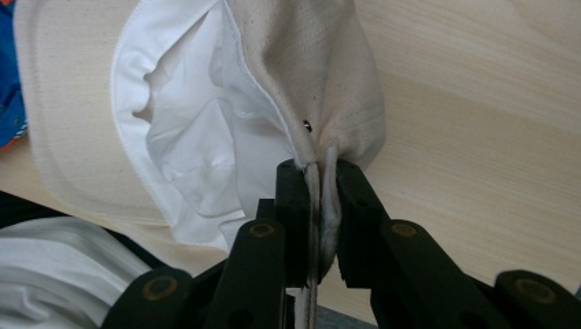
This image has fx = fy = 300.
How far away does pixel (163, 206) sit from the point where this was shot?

I'd estimate 23.4 centimeters.

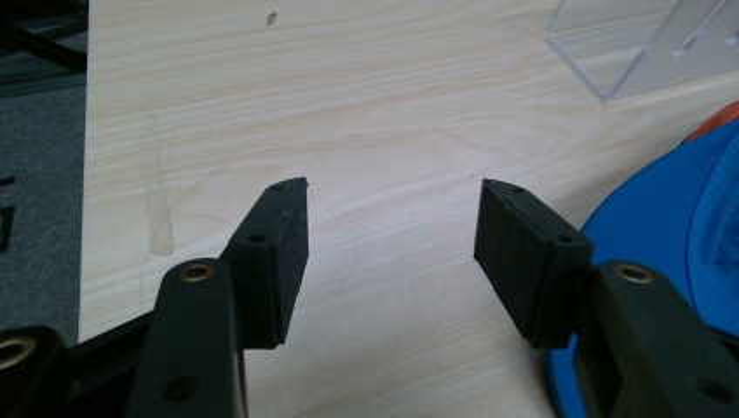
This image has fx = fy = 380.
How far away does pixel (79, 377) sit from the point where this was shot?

I'd estimate 6.3 centimeters.

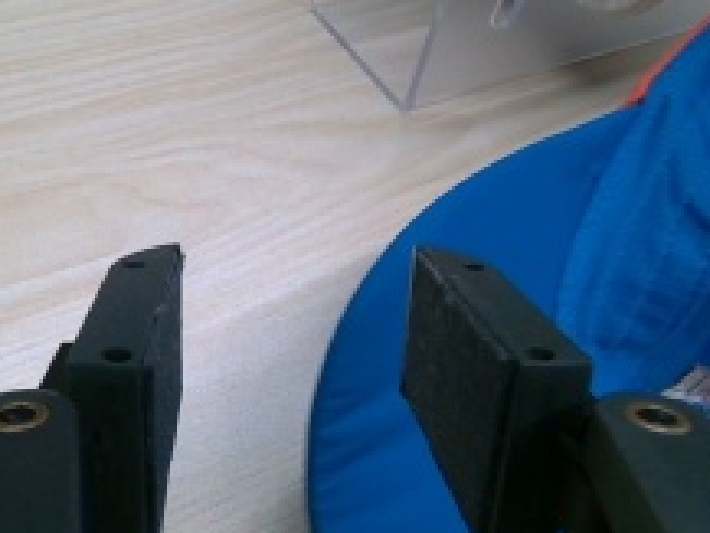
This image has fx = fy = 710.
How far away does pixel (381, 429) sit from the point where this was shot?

I'd estimate 13.3 centimeters.

